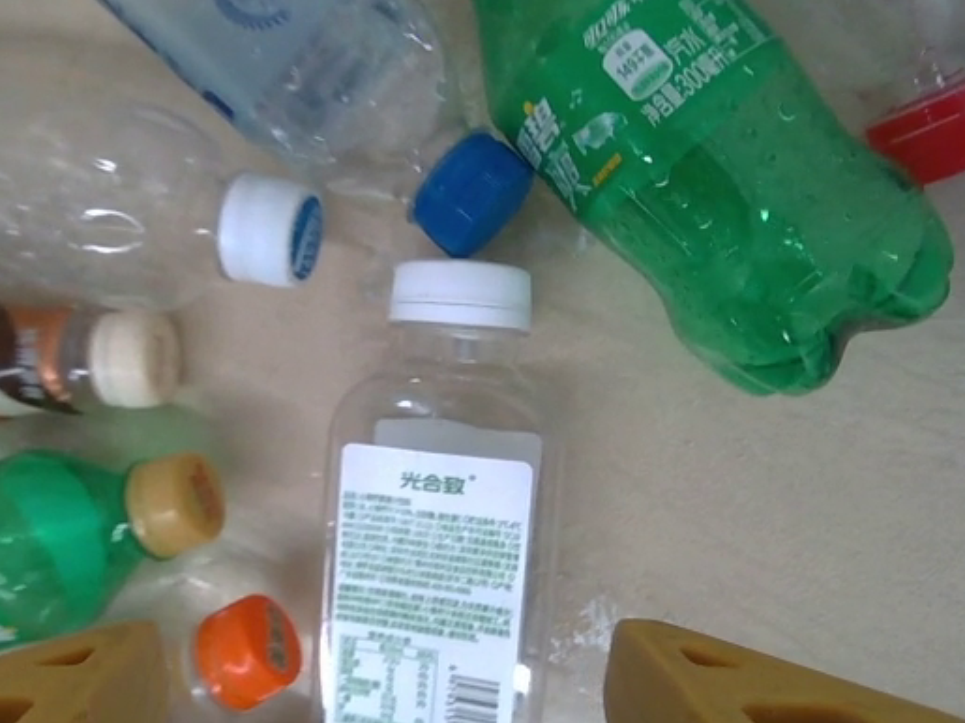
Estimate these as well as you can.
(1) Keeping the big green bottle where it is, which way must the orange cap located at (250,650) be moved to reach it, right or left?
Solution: Right.
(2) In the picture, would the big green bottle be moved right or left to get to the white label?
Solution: Left.
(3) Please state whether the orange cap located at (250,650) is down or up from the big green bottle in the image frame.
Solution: Down.
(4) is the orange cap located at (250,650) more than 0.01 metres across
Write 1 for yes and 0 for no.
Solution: 1
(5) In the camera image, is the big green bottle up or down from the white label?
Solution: Up.
